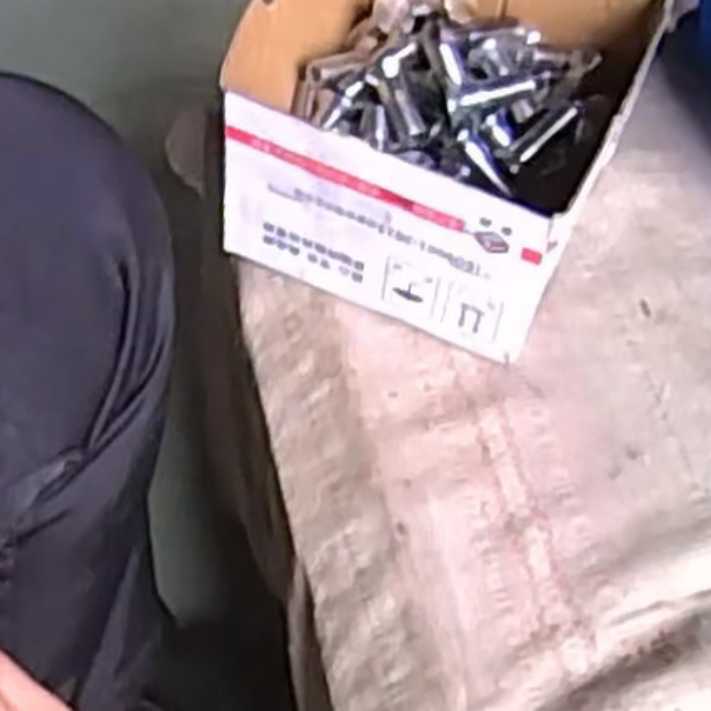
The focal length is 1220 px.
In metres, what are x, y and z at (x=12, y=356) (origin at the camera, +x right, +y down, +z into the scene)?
(-0.107, 0.000, 0.377)

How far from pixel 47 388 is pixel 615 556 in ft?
0.671

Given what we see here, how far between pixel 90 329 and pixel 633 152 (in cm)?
27.9

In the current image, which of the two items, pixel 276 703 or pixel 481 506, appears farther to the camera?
pixel 276 703

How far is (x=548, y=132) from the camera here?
48.2 cm

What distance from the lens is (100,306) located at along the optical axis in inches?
15.39

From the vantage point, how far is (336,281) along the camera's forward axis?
1.584ft

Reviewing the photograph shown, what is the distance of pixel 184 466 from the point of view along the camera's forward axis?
2.681ft

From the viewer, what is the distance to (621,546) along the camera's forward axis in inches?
17.08

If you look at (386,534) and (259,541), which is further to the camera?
(259,541)

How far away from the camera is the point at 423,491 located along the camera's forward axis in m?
0.437

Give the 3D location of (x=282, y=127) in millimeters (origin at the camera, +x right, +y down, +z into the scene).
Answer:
(-26, -81, 433)

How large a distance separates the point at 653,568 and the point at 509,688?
7.1 centimetres

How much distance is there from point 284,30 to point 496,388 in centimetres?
17.1

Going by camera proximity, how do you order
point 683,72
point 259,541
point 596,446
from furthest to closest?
1. point 259,541
2. point 683,72
3. point 596,446

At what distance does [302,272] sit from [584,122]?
5.10 inches

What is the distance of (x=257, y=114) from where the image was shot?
43.3cm

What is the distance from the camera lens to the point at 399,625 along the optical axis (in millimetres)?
408

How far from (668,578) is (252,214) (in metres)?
0.205

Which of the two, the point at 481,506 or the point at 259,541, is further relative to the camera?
the point at 259,541

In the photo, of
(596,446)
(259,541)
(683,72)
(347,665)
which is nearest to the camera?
(347,665)

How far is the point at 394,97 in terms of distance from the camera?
49.9 centimetres

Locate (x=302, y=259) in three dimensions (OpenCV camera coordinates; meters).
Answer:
(-0.021, -0.038, 0.481)
